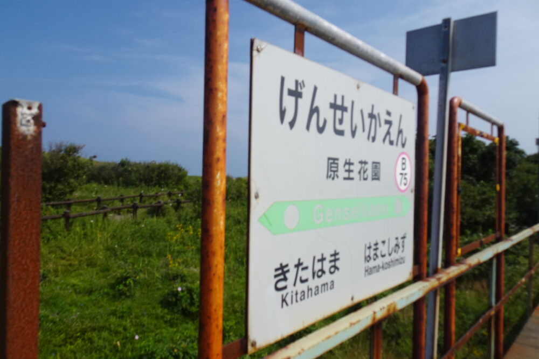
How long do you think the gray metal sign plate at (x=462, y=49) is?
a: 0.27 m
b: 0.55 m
b: 0.55 m
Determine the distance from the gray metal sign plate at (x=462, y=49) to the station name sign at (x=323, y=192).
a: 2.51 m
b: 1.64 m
b: 1.64 m
